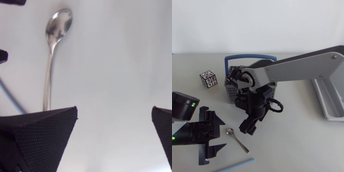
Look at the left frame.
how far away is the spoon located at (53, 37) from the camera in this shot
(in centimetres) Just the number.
12.9
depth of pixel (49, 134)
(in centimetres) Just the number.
7.0
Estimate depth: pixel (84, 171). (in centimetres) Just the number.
17.2
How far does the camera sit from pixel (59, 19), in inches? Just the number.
4.9
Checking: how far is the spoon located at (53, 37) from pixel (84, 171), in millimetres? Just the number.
192
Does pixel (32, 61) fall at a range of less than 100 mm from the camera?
no
